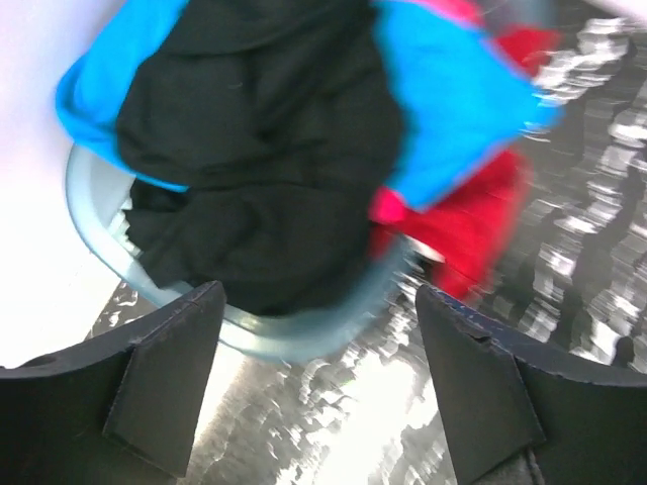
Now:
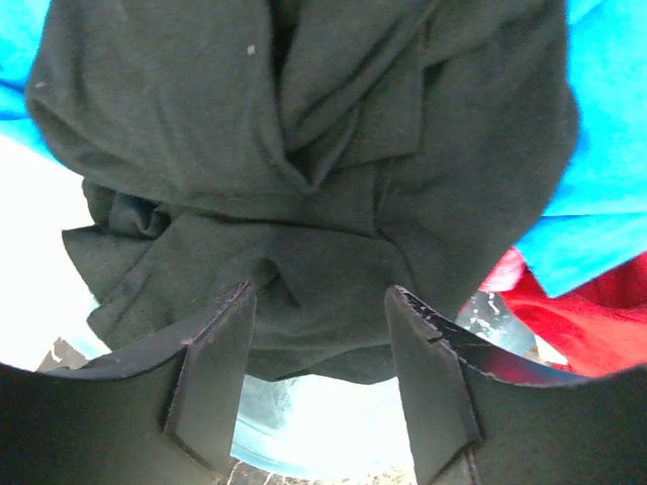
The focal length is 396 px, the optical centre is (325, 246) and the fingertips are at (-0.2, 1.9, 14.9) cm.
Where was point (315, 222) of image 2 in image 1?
[276, 180]
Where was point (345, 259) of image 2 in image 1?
[296, 203]
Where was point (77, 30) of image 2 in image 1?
[147, 90]
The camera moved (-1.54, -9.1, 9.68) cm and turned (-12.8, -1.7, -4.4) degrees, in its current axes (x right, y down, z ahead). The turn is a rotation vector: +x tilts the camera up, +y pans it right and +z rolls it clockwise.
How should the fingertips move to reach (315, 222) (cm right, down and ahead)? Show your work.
In image 1: (276, 180)
Lens distortion: small
With the camera's turn undone = (276, 180) rotated by (12.8, 1.7, 4.4) degrees = (294, 81)
Shift in y = 81 - 222 = -141 px
Pixels from centre = 81 - 246 = -165 px
Depth = (focal length * move down - pixels from centre * move ahead) / shift = (396 * (-9.1) - (-165) * 9.68) / (-141) = (-3603.6 - (-1597.2)) / (-141) = -2006.4 / (-141) = 14.2 cm
Right of the camera = (x - centre x) * depth / focal length = (315 - 325) * 14.2 / 396 = -0.4 cm
Down from the camera = (y - centre y) * depth / focal length = (222 - 246) * 14.2 / 396 = -0.9 cm
From the fingertips = (right, down, depth) - fingertips = (-0.4, -0.9, 14.2) - (-0.2, 1.9, 14.9) = (-0.2, -2.8, -0.7) cm
Between the fingers? no
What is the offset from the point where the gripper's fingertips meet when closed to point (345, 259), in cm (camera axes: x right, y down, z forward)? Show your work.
In image 1: (296, 203)
Lens distortion: small
With the camera's turn undone = (296, 203) rotated by (12.8, 1.7, 4.4) degrees = (314, 108)
Shift in y = 108 - 259 = -151 px
Pixels from centre = 108 - 246 = -138 px
Depth = (focal length * move down - pixels from centre * move ahead) / shift = (396 * (-9.1) - (-138) * 9.68) / (-151) = (-3603.6 - (-1335.84)) / (-151) = -2267.76 / (-151) = 15.0 cm
Right of the camera = (x - centre x) * depth / focal length = (345 - 325) * 15.0 / 396 = 0.8 cm
Down from the camera = (y - centre y) * depth / focal length = (259 - 246) * 15.0 / 396 = 0.5 cm
From the fingertips = (right, down, depth) - fingertips = (0.8, 0.5, 15.0) - (-0.2, 1.9, 14.9) = (1.0, -1.4, 0.1) cm
Between the fingers? maybe
